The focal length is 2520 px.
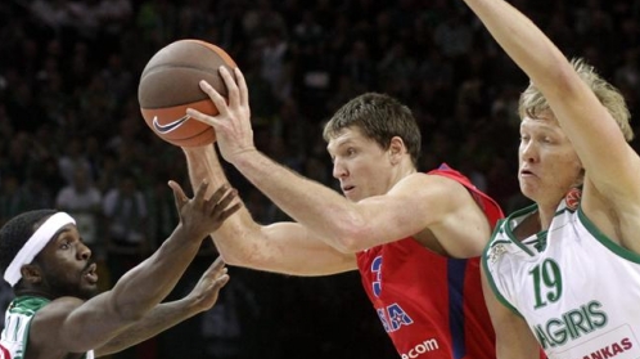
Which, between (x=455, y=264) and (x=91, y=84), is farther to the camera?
(x=91, y=84)

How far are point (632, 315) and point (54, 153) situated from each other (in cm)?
1962

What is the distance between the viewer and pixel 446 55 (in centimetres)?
3120

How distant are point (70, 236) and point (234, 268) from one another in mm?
13335

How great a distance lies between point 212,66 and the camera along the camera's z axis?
9291 mm

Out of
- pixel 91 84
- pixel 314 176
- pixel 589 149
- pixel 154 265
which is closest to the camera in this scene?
pixel 589 149

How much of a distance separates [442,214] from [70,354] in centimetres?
154

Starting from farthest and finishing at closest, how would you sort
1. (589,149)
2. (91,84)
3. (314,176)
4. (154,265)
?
(91,84) > (314,176) > (154,265) > (589,149)

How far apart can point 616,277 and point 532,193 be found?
2.45 ft

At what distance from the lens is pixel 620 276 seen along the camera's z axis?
797 centimetres

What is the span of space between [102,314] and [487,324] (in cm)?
156

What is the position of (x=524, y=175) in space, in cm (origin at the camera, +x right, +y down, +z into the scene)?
(70, -1, 863)

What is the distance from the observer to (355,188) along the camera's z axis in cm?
1055

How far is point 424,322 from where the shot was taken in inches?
386

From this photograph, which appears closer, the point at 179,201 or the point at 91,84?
the point at 179,201

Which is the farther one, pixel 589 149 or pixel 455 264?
pixel 455 264

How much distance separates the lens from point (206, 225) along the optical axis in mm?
9043

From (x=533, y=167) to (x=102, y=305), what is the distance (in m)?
1.74

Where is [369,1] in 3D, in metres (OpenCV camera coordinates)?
(0.66, -2.36, 33.52)

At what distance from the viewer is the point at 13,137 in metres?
27.5

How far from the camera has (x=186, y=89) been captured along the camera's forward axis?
9.18m

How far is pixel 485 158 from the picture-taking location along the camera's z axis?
2677 cm

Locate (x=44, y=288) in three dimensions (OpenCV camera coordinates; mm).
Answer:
(-1091, 432, 10002)
